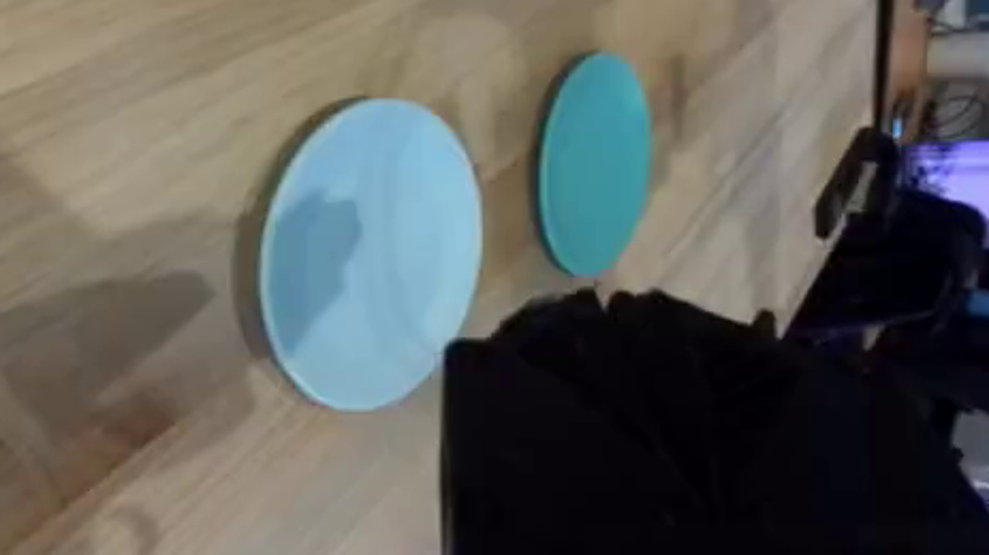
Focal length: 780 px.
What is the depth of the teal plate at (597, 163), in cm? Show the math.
True span: about 11.6 cm
Opposite edges: (592, 52), (592, 276)
Apparent span = 276 - 52 = 224 px
Distance from the camera = focal length * true span / apparent span = 780 * 11.6 / 224 = 40.4 cm
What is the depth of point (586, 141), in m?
0.395
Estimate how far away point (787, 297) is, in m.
0.752
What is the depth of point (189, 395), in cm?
23.7
